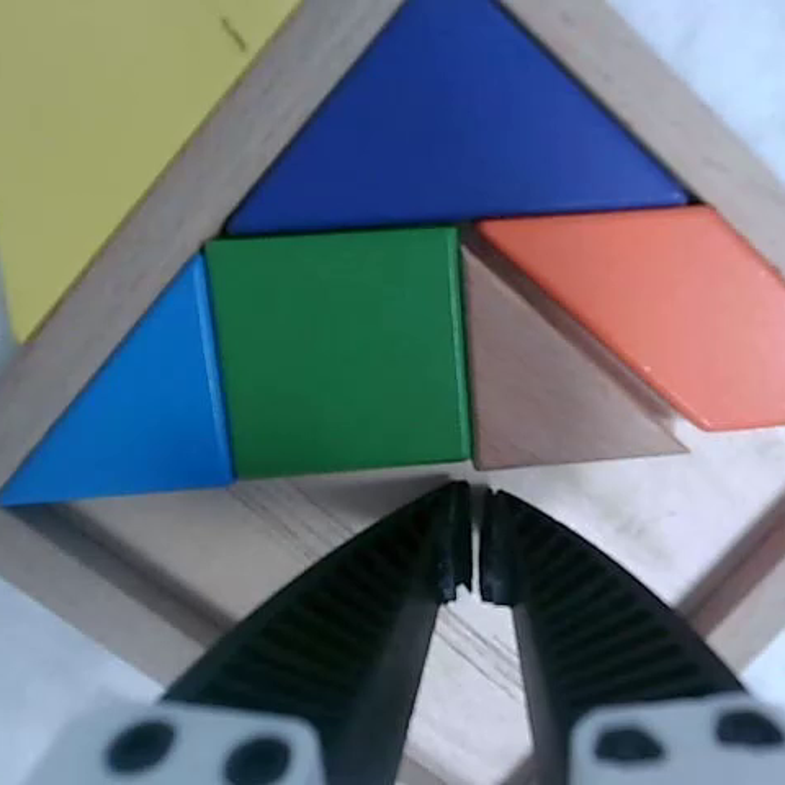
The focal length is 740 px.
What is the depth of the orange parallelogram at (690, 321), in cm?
11.4
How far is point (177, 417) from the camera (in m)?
0.109
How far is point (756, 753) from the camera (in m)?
0.071
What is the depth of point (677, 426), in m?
0.126
